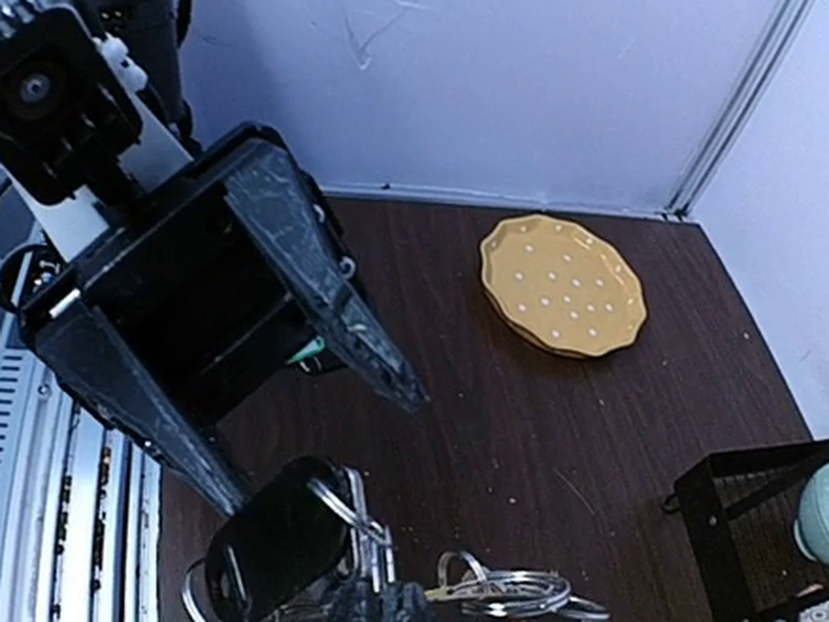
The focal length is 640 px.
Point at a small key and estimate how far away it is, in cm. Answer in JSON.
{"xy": [281, 543], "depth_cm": 10.7}
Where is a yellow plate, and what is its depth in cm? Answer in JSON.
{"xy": [558, 281], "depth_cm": 68.2}
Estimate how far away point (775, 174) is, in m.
0.712
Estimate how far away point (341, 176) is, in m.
0.794
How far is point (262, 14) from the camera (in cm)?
62.5
